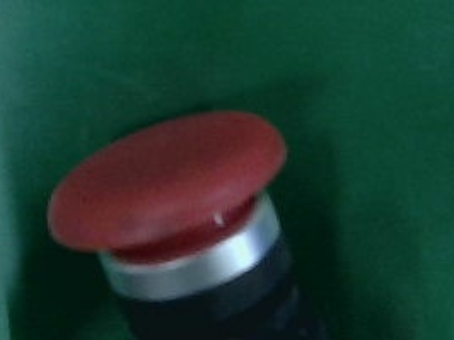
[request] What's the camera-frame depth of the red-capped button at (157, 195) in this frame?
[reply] 12.6 centimeters
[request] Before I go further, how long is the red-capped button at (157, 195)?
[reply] 4.2 centimeters
